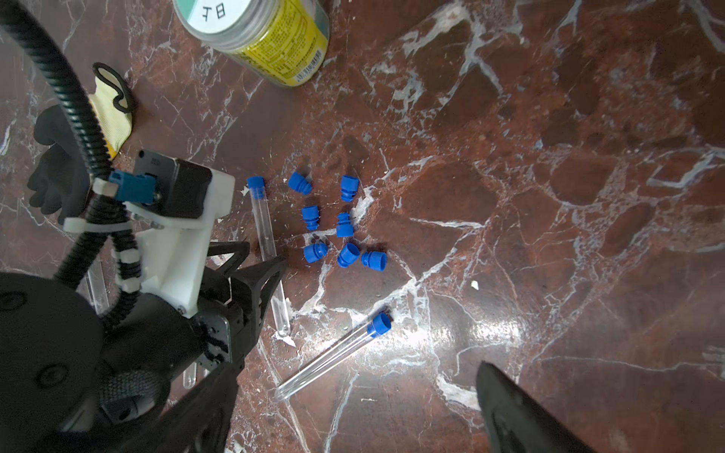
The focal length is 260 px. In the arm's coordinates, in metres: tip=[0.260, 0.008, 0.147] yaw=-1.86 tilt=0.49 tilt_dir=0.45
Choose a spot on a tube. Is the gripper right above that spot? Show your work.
Tube: pixel (376, 327)
Where the gripper would land: (409, 272)
Error right in the picture ≈ -0.027 m
Error up in the picture ≈ -0.048 m
Picture right, in the arm's axes = (cos(yaw), sin(yaw)) = (cos(-1.86), sin(-1.86)) = (-0.285, -0.958)
Picture up, in the arm's axes = (-sin(yaw), cos(yaw)) = (0.958, -0.285)
Move = error right * picture right + error up * picture up = -0.027 * (-0.285, -0.958) + (-0.048) * (0.958, -0.285) = (-0.038, 0.040) m
Goal = tip + move = (0.260, 0.008) + (-0.038, 0.040) = (0.222, 0.048) m
Length of the move = sqrt((-0.038)^2 + 0.040^2) = 0.055 m
Lined up (within 0.02 m)? 0.055 >= 0.02, so no
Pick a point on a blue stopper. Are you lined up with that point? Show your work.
Blue stopper: pixel (351, 252)
Where the gripper would land: (409, 272)
Error right in the picture ≈ -0.050 m
Error up in the picture ≈ 0.015 m
Picture right, in the arm's axes = (cos(yaw), sin(yaw)) = (cos(-1.86), sin(-1.86)) = (-0.285, -0.958)
Picture up, in the arm's axes = (-sin(yaw), cos(yaw)) = (0.958, -0.285)
Move = error right * picture right + error up * picture up = -0.050 * (-0.285, -0.958) + 0.015 * (0.958, -0.285) = (0.029, 0.044) m
Goal = tip + move = (0.260, 0.008) + (0.029, 0.044) = (0.289, 0.052) m
Length of the move = sqrt(0.029^2 + 0.044^2) = 0.053 m
Lined up (within 0.02 m)? 0.053 >= 0.02, so no
